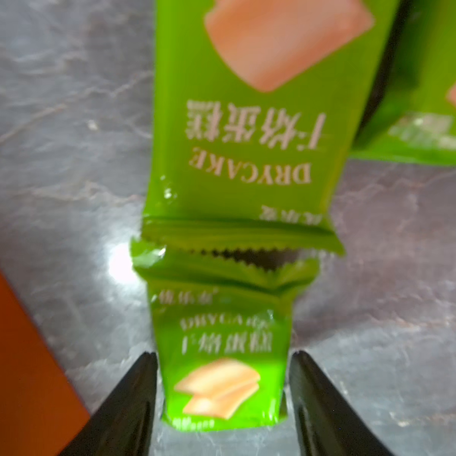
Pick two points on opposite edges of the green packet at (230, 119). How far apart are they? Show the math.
Physical span ≈ 4.3 cm
Endpoints: (154, 115), (356, 128)
Span in pixels = √((356 - 154)² + (128 - 115)²) = 202 px
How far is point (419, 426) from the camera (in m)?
0.12
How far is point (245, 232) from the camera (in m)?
0.07
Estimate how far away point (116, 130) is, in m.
0.07
